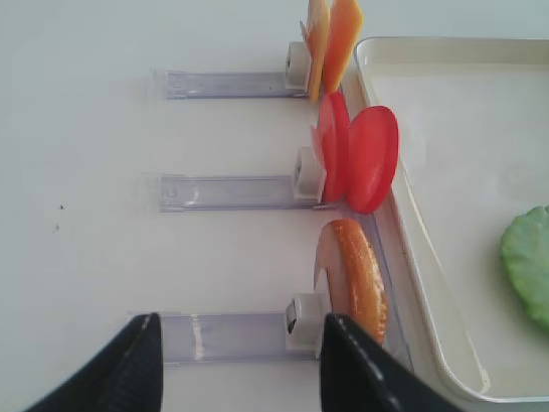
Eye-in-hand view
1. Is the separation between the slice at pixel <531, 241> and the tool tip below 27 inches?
yes
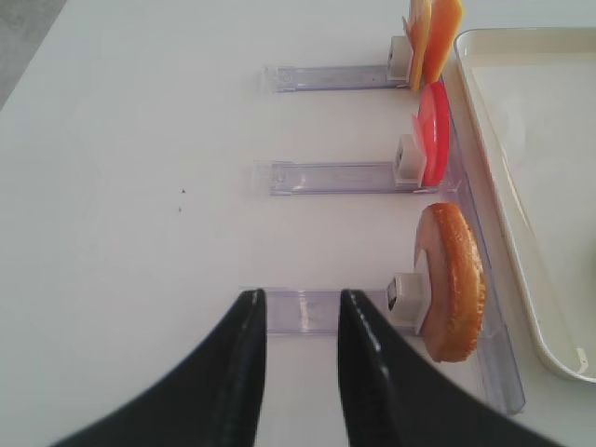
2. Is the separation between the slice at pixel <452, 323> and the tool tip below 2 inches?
no
